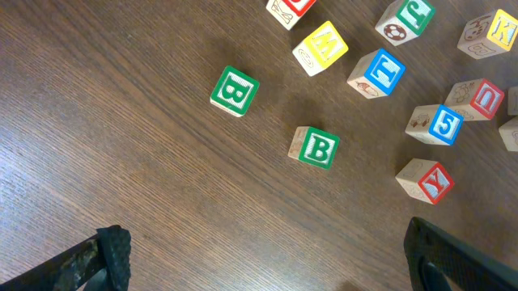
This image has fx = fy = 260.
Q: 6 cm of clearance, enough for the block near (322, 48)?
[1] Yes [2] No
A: [1]
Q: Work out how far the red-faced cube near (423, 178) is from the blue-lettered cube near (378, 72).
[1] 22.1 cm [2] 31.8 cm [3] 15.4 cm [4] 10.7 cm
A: [4]
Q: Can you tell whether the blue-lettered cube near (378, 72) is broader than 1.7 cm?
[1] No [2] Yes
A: [2]
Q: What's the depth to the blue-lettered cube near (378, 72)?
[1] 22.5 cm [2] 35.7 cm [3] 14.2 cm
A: [1]
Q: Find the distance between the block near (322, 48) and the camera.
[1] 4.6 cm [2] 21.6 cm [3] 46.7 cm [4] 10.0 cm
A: [2]
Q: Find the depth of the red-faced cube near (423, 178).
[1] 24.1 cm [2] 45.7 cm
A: [1]
